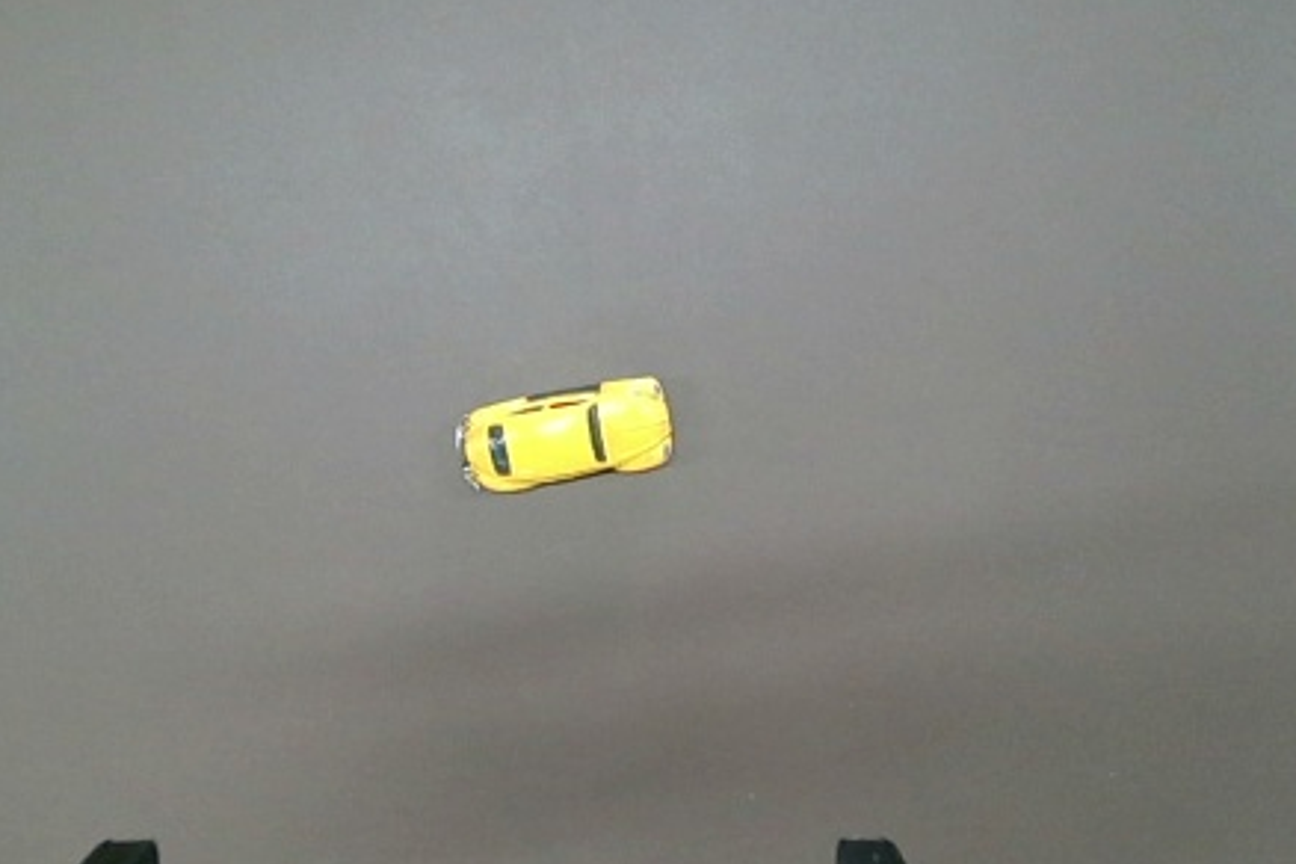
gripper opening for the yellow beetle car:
45 mm.
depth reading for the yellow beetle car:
577 mm.
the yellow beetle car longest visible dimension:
111 mm.
